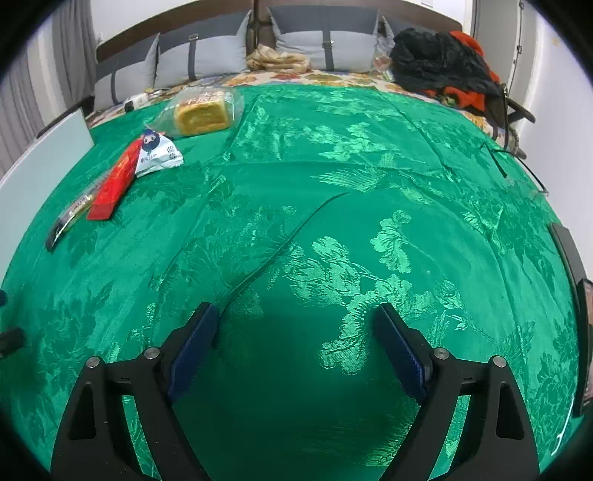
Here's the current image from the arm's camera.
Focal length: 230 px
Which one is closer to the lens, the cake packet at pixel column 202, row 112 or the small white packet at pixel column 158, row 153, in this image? the small white packet
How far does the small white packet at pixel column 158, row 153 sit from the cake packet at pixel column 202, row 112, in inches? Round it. approximately 3 inches
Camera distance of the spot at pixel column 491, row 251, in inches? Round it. approximately 6 inches
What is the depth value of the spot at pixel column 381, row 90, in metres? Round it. approximately 0.68 metres
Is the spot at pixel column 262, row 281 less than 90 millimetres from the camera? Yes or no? no
